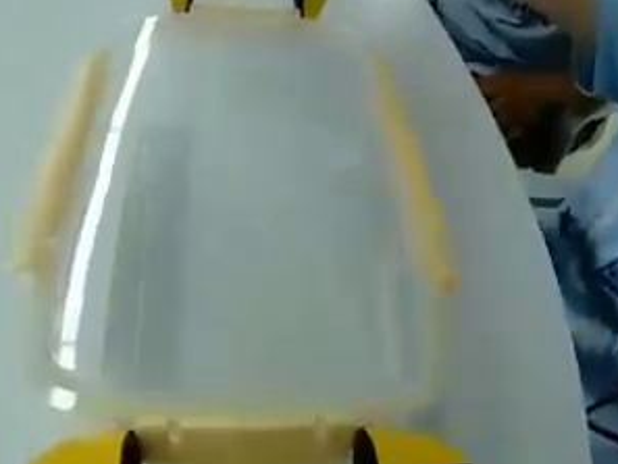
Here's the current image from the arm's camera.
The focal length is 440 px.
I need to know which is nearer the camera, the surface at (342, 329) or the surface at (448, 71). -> The surface at (342, 329)
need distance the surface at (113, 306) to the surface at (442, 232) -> 18.7 cm
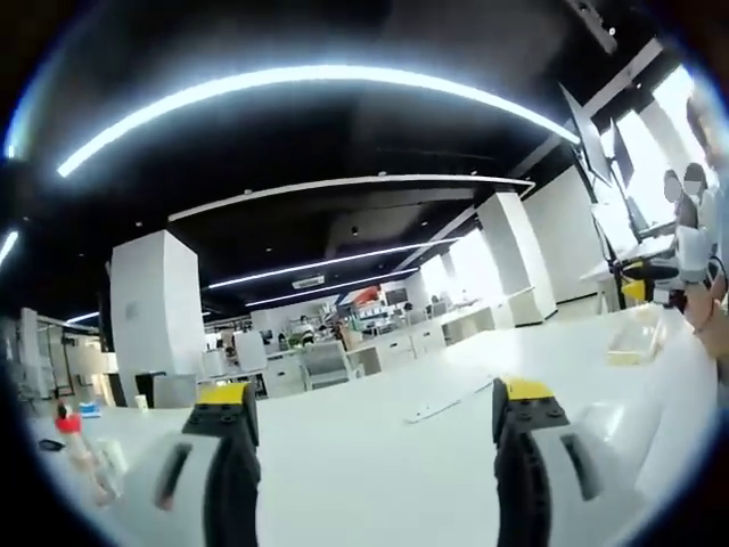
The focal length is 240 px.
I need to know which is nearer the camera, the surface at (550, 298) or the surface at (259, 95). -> The surface at (259, 95)
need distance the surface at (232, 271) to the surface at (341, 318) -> 264.1 cm
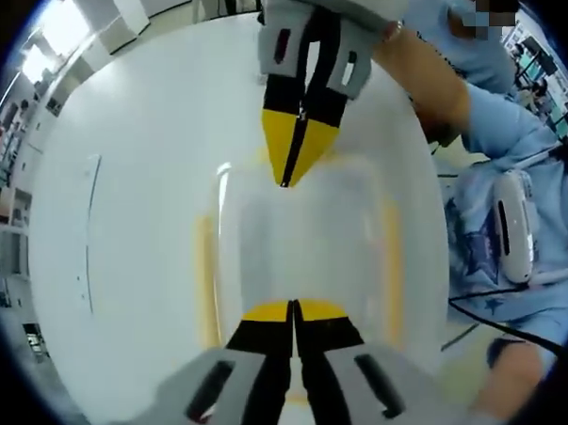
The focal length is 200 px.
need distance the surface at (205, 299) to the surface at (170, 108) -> 29.3 cm
